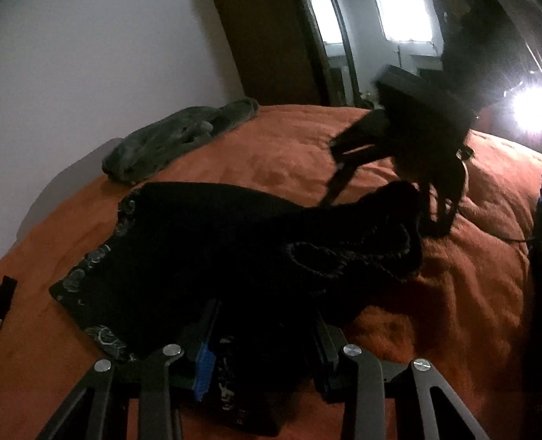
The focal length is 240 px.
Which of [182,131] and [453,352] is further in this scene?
[182,131]

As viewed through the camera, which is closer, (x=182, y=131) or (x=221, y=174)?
(x=221, y=174)

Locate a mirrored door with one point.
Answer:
(342, 36)

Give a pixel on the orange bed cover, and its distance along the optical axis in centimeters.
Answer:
[439,328], 15.1 centimeters

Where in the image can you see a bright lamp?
(533, 106)

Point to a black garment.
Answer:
(205, 242)

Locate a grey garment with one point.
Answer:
[178, 141]

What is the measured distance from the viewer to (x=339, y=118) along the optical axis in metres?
0.63

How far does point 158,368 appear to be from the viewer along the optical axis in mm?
61

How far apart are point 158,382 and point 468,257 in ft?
0.93

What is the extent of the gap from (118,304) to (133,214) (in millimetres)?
178

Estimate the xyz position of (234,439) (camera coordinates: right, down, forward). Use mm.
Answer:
(-25, 163, 121)

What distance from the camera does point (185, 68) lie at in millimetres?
1098

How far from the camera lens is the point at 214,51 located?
1147 millimetres

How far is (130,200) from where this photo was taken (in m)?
0.37

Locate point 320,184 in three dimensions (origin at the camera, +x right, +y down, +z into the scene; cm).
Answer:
(7.7, -5.7, 36.8)

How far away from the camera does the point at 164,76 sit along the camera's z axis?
1.05 meters

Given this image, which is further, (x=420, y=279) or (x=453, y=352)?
(x=420, y=279)

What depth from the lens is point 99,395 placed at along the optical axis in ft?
0.14

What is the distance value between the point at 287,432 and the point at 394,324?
0.404 ft

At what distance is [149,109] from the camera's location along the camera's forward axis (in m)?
1.09

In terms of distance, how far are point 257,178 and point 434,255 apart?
1.042ft
